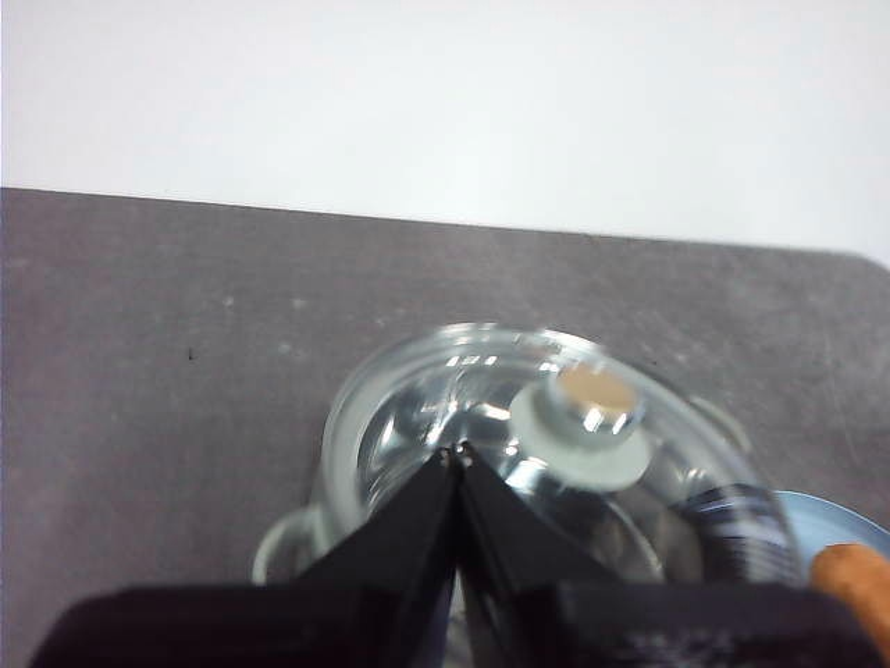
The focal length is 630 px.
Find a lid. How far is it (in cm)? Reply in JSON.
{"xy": [609, 455], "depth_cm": 28.8}
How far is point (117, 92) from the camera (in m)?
0.66
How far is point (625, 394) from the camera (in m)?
0.29
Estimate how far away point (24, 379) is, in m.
0.47
